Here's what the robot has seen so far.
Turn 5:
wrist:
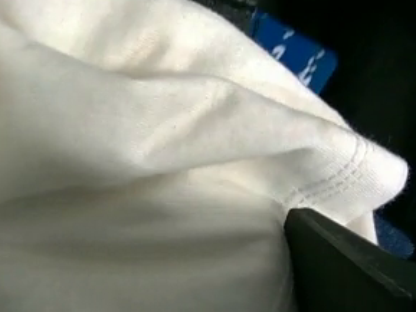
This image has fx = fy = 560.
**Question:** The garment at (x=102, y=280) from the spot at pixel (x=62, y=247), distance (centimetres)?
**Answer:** 1.2 centimeters

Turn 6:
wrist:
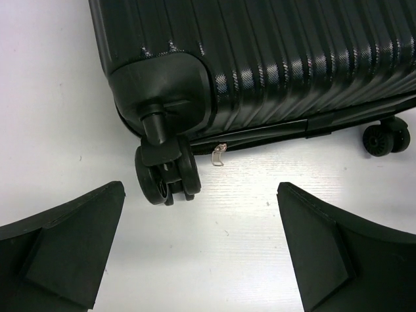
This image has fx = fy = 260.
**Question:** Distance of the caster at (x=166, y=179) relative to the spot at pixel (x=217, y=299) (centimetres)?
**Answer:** 24.8 centimeters

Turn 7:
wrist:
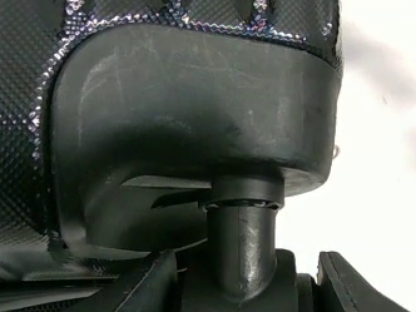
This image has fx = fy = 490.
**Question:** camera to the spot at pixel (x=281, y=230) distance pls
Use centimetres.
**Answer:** 32.3 centimeters

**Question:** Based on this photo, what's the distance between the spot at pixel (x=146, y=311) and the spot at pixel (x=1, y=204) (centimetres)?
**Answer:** 4.0 centimeters

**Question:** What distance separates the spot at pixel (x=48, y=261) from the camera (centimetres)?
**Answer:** 12.7 centimeters

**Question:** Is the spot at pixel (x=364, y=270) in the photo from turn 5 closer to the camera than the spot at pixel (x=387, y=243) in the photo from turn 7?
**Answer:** yep

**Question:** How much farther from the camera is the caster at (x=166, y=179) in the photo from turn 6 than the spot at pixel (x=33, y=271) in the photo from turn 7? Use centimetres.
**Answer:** 8.9 centimeters

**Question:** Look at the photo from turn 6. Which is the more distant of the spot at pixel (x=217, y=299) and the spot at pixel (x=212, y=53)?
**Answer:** the spot at pixel (x=217, y=299)

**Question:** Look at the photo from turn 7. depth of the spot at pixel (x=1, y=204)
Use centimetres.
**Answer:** 11.5 centimeters

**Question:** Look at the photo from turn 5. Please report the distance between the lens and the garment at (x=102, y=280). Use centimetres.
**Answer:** 12.6 centimeters

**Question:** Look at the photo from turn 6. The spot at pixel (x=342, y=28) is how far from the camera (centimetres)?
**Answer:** 20.4 centimeters

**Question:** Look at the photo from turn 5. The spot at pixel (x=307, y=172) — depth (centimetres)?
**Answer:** 13.1 centimeters

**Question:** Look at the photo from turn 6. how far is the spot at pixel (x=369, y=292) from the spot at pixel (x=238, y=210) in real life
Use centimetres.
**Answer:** 33.1 centimeters

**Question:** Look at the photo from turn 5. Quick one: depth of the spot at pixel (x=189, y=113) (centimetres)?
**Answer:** 11.8 centimeters

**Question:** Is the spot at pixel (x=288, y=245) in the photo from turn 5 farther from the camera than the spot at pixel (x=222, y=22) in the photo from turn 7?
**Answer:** yep

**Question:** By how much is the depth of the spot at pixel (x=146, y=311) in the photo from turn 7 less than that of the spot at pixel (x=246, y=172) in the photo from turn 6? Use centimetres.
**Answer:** 29.5 centimeters

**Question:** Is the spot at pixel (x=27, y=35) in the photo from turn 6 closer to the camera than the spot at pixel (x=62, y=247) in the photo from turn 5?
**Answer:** nope

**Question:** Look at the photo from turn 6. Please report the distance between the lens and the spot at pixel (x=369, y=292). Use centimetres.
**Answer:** 6.6 centimeters

